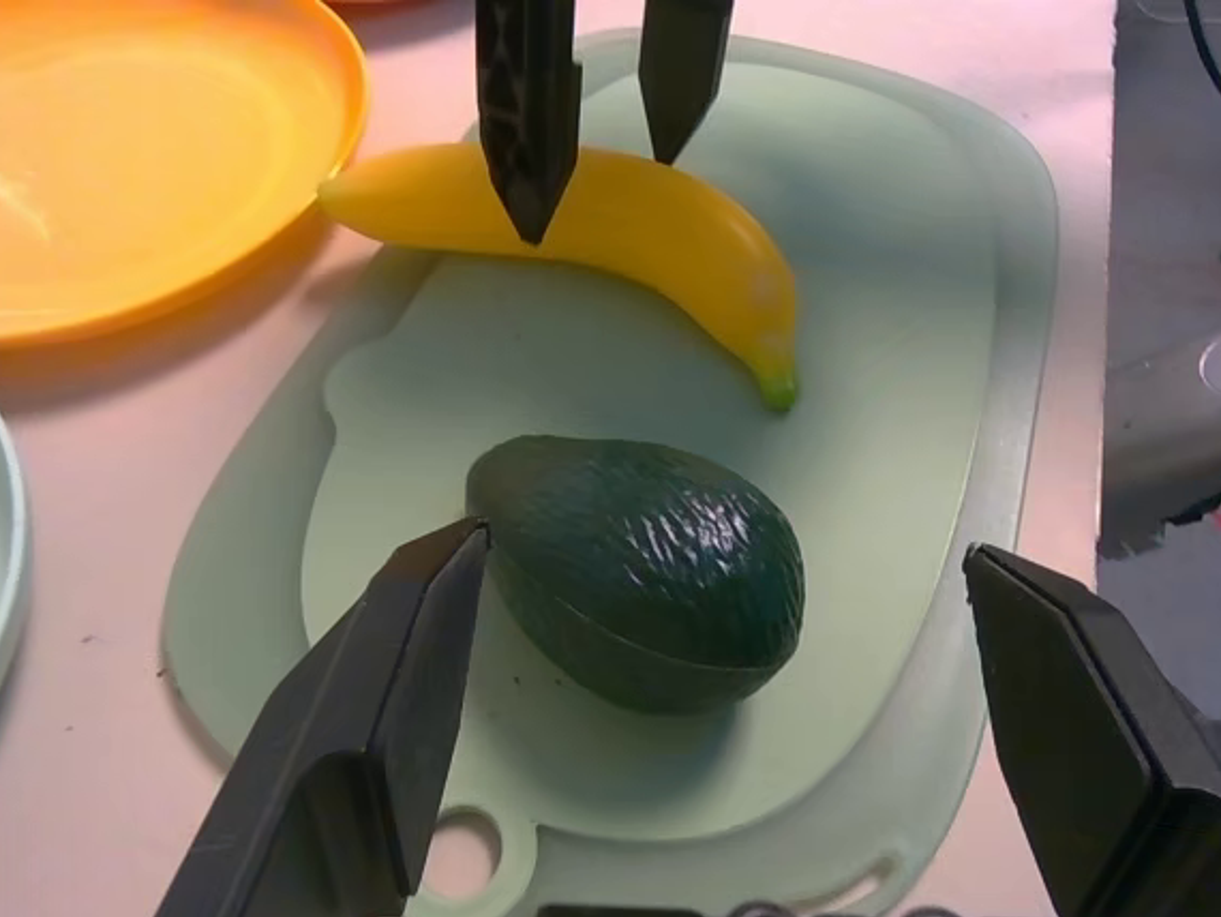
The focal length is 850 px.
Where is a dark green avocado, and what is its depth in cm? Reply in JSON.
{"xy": [645, 566], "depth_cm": 17.6}
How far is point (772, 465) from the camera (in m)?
0.253
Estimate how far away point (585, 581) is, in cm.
18.0
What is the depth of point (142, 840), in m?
0.203
